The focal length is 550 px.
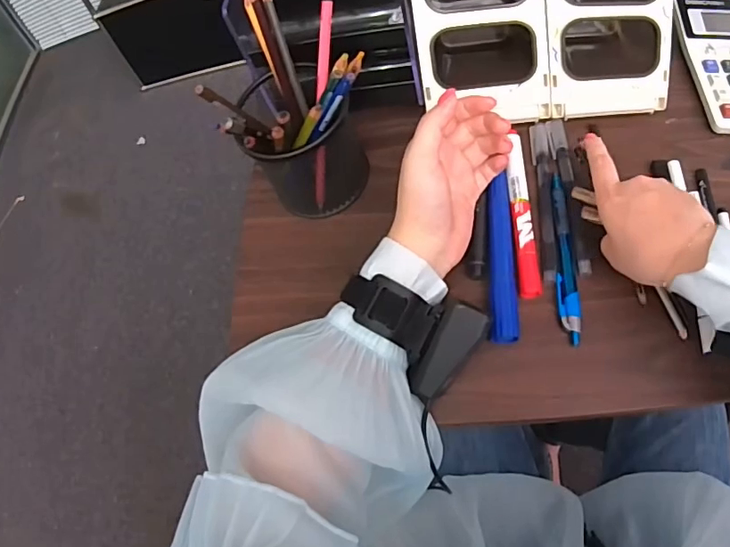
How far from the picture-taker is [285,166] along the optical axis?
1.404ft

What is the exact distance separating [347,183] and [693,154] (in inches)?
11.75

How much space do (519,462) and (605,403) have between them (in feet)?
0.908

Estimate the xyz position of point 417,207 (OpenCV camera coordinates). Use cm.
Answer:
(3.3, -4.2, 34.8)

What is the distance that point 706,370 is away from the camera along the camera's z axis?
341mm

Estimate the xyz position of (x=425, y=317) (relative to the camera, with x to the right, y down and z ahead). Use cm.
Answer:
(4.0, 2.9, 36.1)

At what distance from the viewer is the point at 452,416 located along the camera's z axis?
0.371 m

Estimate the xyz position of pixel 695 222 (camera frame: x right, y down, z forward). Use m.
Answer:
(0.202, -0.032, 0.293)

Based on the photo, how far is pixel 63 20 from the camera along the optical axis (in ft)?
5.521

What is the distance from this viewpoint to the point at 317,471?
0.333 metres

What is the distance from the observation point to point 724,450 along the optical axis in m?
0.503

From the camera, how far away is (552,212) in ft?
1.333

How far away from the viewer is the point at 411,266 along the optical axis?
352 millimetres

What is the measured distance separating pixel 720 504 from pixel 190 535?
48.8 centimetres

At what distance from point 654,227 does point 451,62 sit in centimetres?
23.5

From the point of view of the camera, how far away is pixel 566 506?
51.6 centimetres
